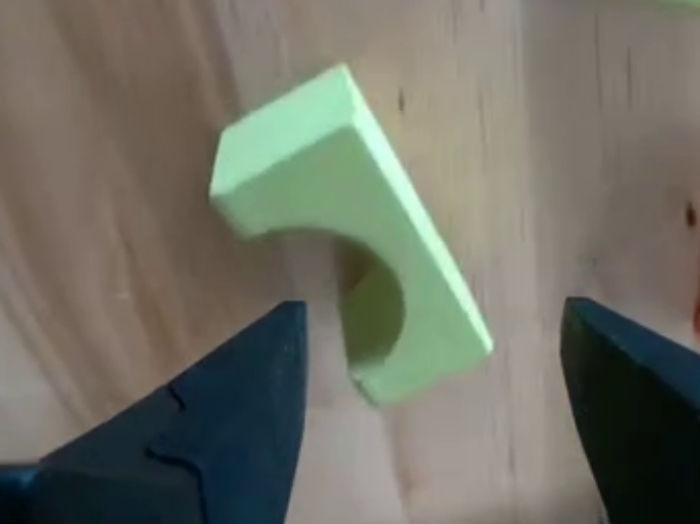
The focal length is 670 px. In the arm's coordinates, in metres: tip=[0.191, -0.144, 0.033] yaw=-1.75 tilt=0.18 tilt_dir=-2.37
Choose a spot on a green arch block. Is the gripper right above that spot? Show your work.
Green arch block: at (351, 232)
Spot straight below the gripper: (419, 267)
Error right in the picture ≈ -0.014 m
Error up in the picture ≈ 0.009 m
Picture right, in the arm's axes = (cos(yaw), sin(yaw)) = (cos(-1.75), sin(-1.75)) = (-0.178, -0.984)
Picture up, in the arm's axes = (-sin(yaw), cos(yaw)) = (0.984, -0.178)
Move = error right × picture right + error up × picture up = -0.014 × (-0.178, -0.984) + 0.009 × (0.984, -0.178) = (0.011, 0.012) m
New position = tip + move = (0.191, -0.144) + (0.011, 0.012) = (0.202, -0.132) m
Length of the move = √(0.011² + 0.012²) = 0.016 m
Lined up (within 0.02 m)? 0.016 < 0.02, so yes
